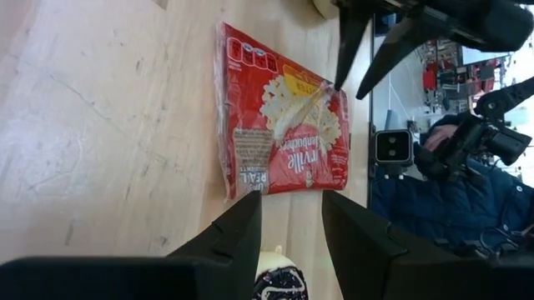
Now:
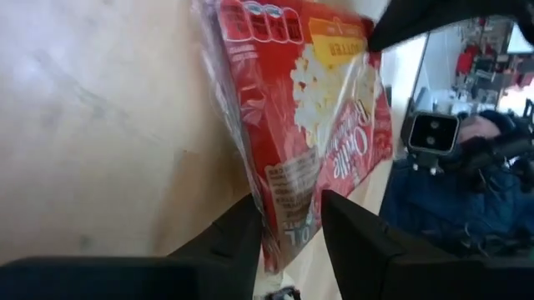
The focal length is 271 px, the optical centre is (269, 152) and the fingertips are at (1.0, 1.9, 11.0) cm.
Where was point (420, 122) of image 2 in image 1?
[381, 139]
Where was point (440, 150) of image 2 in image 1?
[401, 160]
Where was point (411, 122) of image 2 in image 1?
[374, 140]
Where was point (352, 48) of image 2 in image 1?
[313, 92]
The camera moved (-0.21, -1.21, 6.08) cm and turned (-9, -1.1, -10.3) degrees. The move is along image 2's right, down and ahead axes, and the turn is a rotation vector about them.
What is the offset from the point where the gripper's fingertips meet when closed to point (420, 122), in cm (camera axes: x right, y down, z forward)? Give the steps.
In image 1: (381, 139)
Lens distortion: small
Corrected for the turn = (381, 139) rotated by (9, 1.1, 10.3) degrees = (393, 117)
Parallax in x = 393 - 420 = -27 px
Pixels from centre = 393 - 269 = 124 px
Depth = (focal length * move right - pixels from centre * move ahead) / parallax = (271 * (-0.21) - 124 * 6.08) / (-27) = (-56.91 - 753.92) / (-27) = -810.83 / (-27) = 30.0 cm
Right of the camera ~ 17.0 cm
Down from the camera ~ -3.4 cm
Offset = (right, down, depth) - fingertips = (17.0, -3.4, 30.0) - (1.0, 1.9, 11.0) = (16.0, -5.3, 19.0) cm
Between the fingers? no
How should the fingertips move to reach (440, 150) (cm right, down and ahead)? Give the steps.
In image 1: (401, 160)
Lens distortion: small
Corrected for the turn = (401, 160) rotated by (9, 1.1, 10.3) degrees = (408, 142)
Parallax in x = 408 - 440 = -32 px
Pixels from centre = 408 - 269 = 139 px
Depth = (focal length * move right - pixels from centre * move ahead) / parallax = (271 * (-0.21) - 139 * 6.08) / (-32) = (-56.91 - 845.12) / (-32) = -902.03 / (-32) = 28.2 cm
Right of the camera ~ 18.1 cm
Down from the camera ~ -0.2 cm
Offset = (right, down, depth) - fingertips = (18.1, -0.2, 28.2) - (1.0, 1.9, 11.0) = (17.1, -2.1, 17.2) cm
Between the fingers? no
